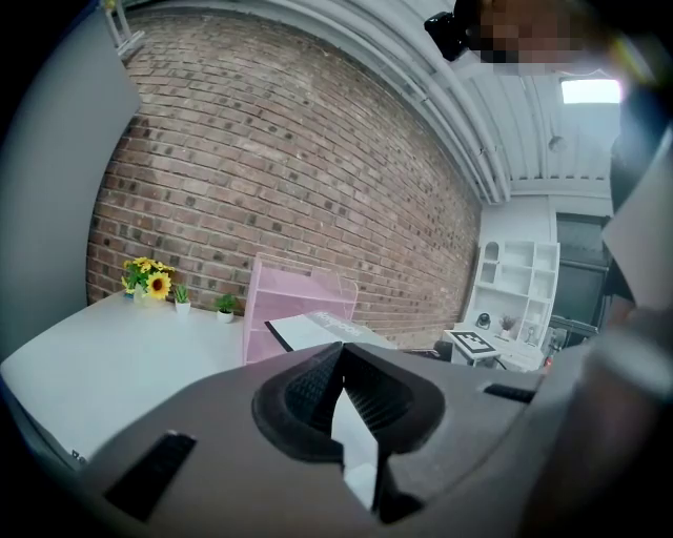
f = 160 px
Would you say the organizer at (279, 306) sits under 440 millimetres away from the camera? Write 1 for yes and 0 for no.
1
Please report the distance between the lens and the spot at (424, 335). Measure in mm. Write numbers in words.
one thousand three hundred sixty-six millimetres
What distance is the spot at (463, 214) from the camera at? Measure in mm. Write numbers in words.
one thousand four hundred seventy-seven millimetres
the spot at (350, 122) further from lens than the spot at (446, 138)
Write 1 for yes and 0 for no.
0
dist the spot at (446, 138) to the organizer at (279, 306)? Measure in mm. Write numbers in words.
two thousand five millimetres
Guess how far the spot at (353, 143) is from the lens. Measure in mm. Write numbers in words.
seven hundred twenty-three millimetres
